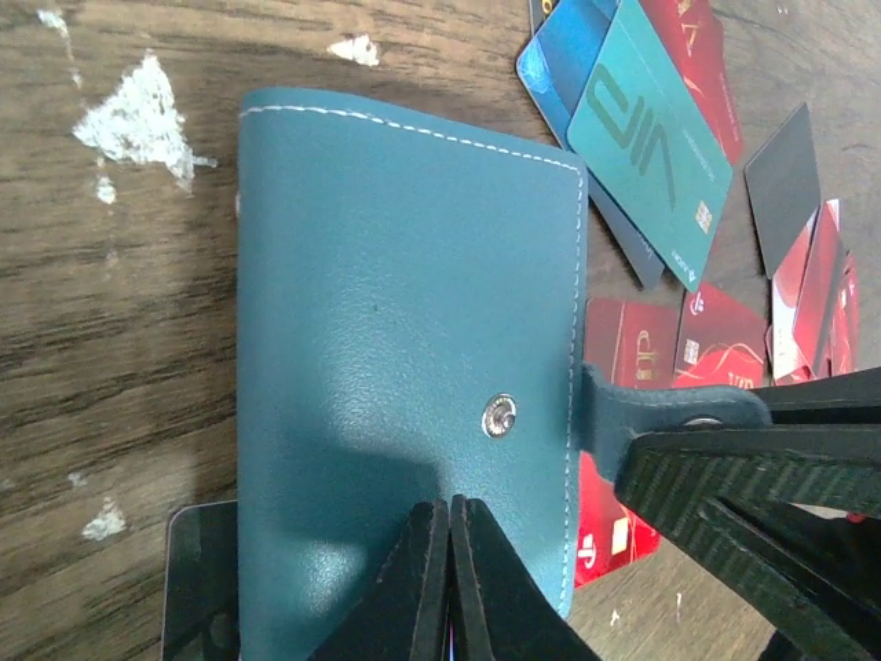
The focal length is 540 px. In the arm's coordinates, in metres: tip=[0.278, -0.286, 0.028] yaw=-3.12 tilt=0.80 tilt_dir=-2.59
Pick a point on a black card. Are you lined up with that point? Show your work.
Black card: at (200, 579)
Spot straight below the gripper: (382, 500)
Error right in the image ≈ -0.036 m
Error up in the image ≈ -0.004 m
Image right, in the arm's axes = (cos(yaw), sin(yaw)) = (cos(-3.12), sin(-3.12)) = (-1.000, -0.022)
Image up, in the arm's axes = (-sin(yaw), cos(yaw)) = (0.022, -1.000)
Move = error right * image right + error up * image up = -0.036 * (-1.000, -0.022) + (-0.004) * (0.022, -1.000) = (0.036, 0.005) m
New position = tip + move = (0.278, -0.286) + (0.036, 0.005) = (0.314, -0.281) m
Length of the move = sqrt(0.036^2 + 0.005^2) = 0.036 m
Lined up (within 0.02 m)? 0.036 >= 0.02, so no
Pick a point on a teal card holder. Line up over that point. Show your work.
Teal card holder: at (413, 303)
Spot straight below the gripper: (382, 500)
Error right in the image ≈ -0.007 m (measured in the arm's xy plane; from this camera angle, the point appears right of the landing spot)
Error up in the image ≈ 0.041 m
Image right, in the arm's axes = (cos(yaw), sin(yaw)) = (cos(-3.12), sin(-3.12)) = (-1.000, -0.022)
Image up, in the arm's axes = (-sin(yaw), cos(yaw)) = (0.022, -1.000)
Move = error right * image right + error up * image up = -0.007 * (-1.000, -0.022) + 0.041 * (0.022, -1.000) = (0.008, -0.041) m
New position = tip + move = (0.278, -0.286) + (0.008, -0.041) = (0.286, -0.327) m
Length of the move = sqrt(0.008^2 + (-0.041)^2) = 0.042 m
Lined up already (within 0.02 m)? 0.042 >= 0.02, so no
